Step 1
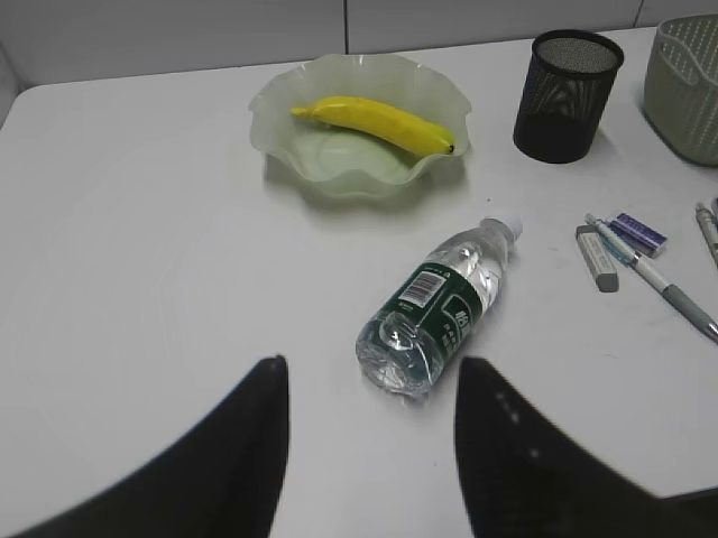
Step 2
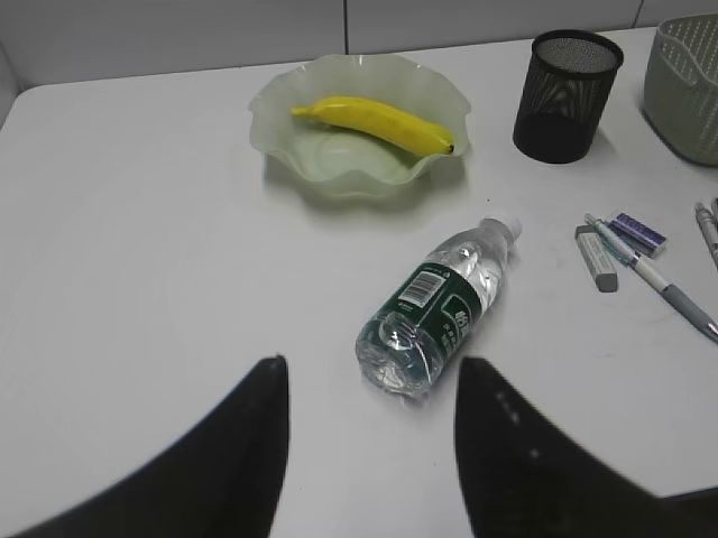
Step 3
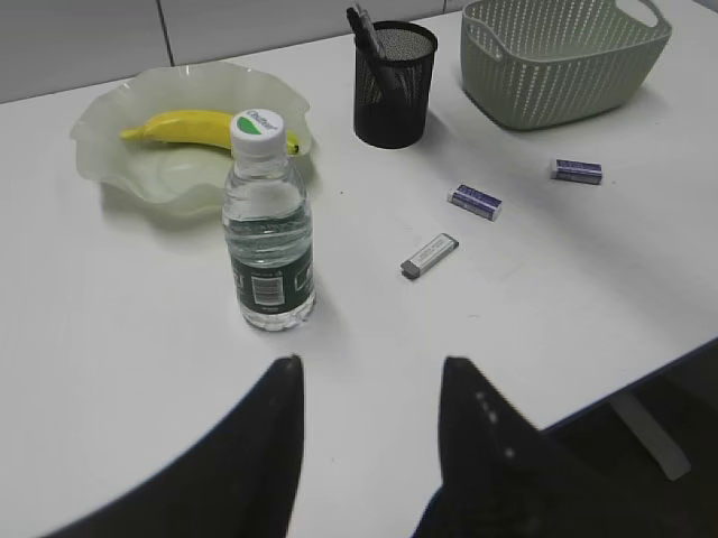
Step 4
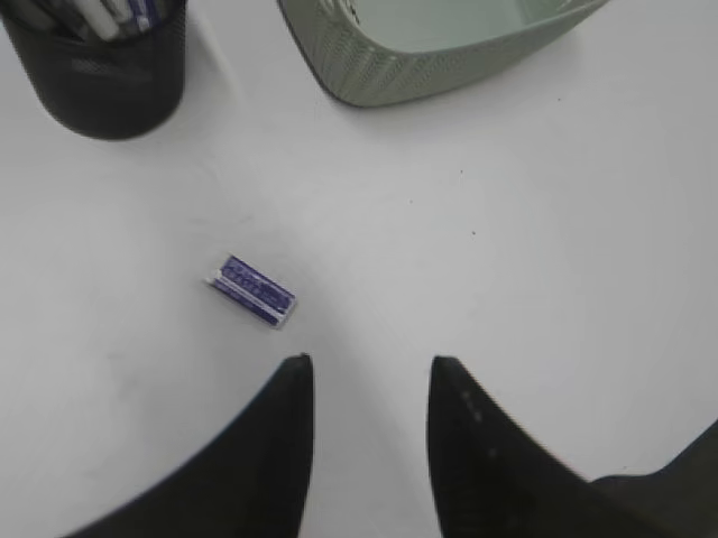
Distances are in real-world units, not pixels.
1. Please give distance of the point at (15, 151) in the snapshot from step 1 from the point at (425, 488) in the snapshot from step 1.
0.524 m.
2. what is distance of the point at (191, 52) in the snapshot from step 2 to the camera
0.665 m.
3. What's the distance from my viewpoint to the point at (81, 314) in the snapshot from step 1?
0.435 m.
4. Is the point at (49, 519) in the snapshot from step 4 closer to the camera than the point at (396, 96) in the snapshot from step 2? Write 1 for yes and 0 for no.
1
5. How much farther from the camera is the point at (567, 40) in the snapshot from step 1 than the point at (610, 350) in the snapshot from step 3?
0.110 m.
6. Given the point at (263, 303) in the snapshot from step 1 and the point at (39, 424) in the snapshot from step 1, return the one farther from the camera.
The point at (263, 303) in the snapshot from step 1.
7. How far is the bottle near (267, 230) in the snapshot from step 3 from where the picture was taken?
0.338 m.
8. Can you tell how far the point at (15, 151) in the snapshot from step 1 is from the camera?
0.577 m.
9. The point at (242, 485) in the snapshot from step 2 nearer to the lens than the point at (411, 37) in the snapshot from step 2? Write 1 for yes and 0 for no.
1
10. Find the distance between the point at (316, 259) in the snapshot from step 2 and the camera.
0.472 m.
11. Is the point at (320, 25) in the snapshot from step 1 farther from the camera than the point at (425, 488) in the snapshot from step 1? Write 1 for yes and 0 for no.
1
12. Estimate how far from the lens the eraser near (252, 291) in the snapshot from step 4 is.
0.295 m.
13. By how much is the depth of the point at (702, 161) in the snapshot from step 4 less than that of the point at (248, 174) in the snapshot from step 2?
0.114 m.
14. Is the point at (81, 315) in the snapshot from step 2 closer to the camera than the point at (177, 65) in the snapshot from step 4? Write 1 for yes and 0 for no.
0
